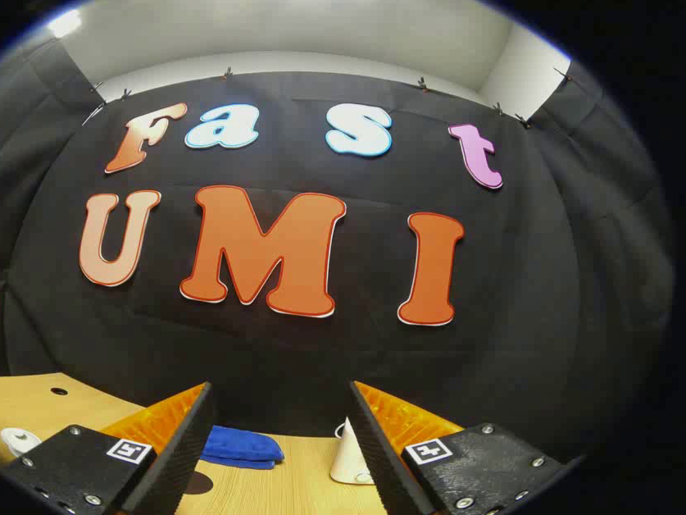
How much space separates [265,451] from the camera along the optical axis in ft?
1.451

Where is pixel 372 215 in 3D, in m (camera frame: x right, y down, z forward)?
(0.085, -0.132, 0.730)

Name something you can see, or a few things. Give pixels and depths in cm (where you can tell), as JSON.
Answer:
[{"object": "dark round coaster", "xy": [201, 483]}, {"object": "blue cloth", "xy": [242, 446], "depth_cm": 44.2}]

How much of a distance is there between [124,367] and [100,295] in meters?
0.272

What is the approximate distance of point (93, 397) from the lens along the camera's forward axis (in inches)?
17.20

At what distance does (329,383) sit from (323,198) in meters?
0.565

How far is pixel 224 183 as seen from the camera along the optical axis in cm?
71.7

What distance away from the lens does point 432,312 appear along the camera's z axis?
674mm

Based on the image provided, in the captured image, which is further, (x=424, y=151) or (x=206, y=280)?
(x=424, y=151)

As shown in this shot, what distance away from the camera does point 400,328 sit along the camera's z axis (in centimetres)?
66.3

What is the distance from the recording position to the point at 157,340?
573 millimetres

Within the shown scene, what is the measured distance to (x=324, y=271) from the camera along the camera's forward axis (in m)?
0.671

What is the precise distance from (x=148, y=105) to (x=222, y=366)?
54.29 inches

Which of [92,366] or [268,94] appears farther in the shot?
[268,94]

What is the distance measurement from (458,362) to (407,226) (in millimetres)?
457

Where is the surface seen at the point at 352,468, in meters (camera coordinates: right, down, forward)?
(0.051, 0.448, 0.355)

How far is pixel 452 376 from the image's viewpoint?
652 mm
